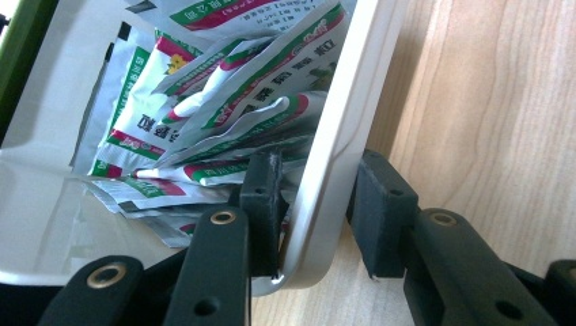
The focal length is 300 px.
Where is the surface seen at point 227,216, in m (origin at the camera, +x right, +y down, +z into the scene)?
(-0.015, 0.014, 0.075)

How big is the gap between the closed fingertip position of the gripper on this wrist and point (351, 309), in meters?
0.055

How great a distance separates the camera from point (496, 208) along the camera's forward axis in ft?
0.305

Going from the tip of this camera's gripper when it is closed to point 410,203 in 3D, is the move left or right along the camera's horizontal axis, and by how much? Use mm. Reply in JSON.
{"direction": "right", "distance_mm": 19}

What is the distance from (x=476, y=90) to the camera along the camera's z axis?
107mm

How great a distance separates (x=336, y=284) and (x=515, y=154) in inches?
3.26

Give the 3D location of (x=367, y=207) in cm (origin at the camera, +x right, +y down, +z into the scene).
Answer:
(2.2, 1.2, 8.1)

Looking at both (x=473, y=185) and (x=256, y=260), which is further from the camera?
(x=473, y=185)

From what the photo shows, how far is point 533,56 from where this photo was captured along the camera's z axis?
0.318 feet

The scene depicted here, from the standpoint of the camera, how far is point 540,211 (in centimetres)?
8.6

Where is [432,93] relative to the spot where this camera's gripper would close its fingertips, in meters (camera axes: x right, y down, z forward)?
(0.048, -0.035, 0.006)

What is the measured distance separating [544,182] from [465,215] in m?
0.023

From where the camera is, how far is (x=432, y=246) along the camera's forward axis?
6.1 centimetres

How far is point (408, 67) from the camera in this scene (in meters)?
0.129

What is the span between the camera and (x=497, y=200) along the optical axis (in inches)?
3.68

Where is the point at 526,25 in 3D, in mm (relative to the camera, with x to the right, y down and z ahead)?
(83, -48, 101)

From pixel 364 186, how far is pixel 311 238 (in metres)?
0.021

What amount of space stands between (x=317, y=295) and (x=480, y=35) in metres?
0.125

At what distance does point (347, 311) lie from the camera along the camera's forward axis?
0.119m

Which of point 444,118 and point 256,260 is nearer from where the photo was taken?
point 256,260

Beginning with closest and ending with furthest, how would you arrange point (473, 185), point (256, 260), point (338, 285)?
point (256, 260) < point (473, 185) < point (338, 285)

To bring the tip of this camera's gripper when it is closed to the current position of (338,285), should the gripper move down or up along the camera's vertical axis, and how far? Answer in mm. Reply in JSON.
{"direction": "down", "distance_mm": 46}

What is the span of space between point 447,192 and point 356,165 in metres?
0.041

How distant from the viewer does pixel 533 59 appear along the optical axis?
9.7 cm

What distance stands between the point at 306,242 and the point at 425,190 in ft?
0.180

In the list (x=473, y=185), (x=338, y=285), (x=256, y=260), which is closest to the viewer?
(x=256, y=260)
